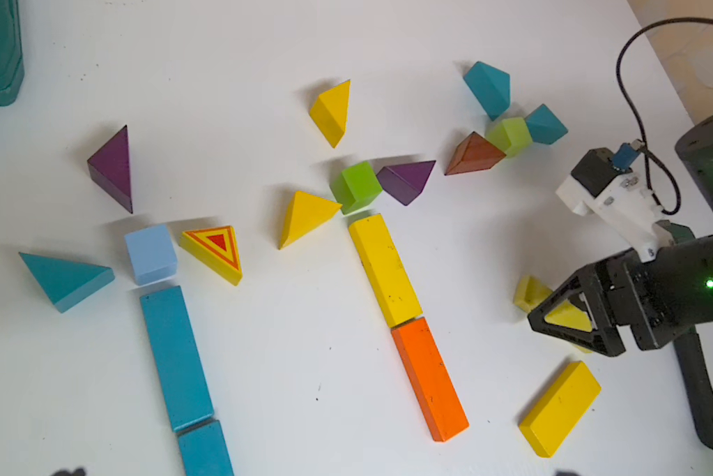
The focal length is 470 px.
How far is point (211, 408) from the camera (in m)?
0.32
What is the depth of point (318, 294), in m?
0.39
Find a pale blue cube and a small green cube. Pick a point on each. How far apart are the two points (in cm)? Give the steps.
Pale blue cube: at (151, 253), depth ≈ 32.7 cm
Small green cube: at (509, 135), depth ≈ 48.1 cm
Difference in the image plane ≈ 33.2 cm
Depth difference = 48.1 - 32.7 = 15.4 cm
Total distance = √(difference in the image plane² + depth difference²) = √(33.2² + 15.4²) = 36.6 cm
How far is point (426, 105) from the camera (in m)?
0.49
